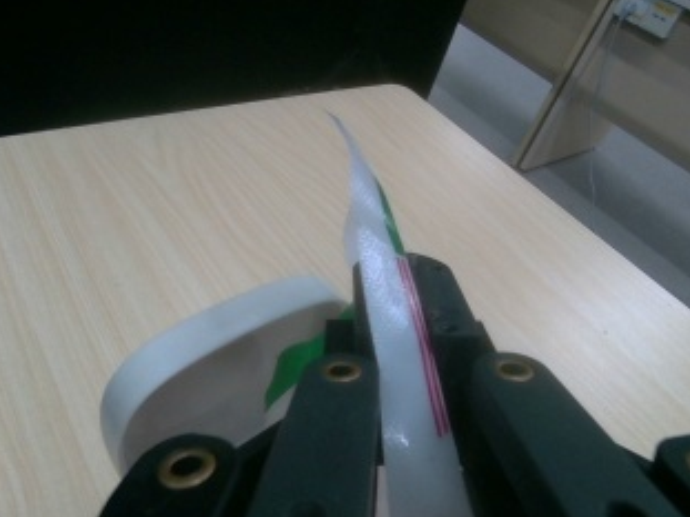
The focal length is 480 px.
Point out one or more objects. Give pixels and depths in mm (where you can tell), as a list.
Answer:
- round white lid [218, 351]: 112 mm
- thin translucent plastic strip [371, 229]

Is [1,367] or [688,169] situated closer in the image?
[1,367]

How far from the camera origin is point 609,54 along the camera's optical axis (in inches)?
57.65

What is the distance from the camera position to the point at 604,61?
4.868ft

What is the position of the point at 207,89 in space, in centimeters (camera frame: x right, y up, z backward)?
(-25.8, 31.8, -91.0)

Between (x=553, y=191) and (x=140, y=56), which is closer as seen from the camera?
(x=140, y=56)

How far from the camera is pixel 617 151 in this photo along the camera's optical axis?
2.141m

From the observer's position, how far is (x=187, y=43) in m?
0.828

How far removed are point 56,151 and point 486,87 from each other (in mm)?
2188

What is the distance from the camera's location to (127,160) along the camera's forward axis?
420 mm

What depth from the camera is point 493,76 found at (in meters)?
2.361

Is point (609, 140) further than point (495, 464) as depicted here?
Yes

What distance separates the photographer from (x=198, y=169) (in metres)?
0.434

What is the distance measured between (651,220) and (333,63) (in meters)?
1.421

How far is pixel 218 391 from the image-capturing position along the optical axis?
0.118 meters

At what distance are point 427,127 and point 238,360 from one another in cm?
51.3

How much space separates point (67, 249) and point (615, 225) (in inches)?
72.18

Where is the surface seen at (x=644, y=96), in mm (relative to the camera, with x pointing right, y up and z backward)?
(908, 491, -1438)
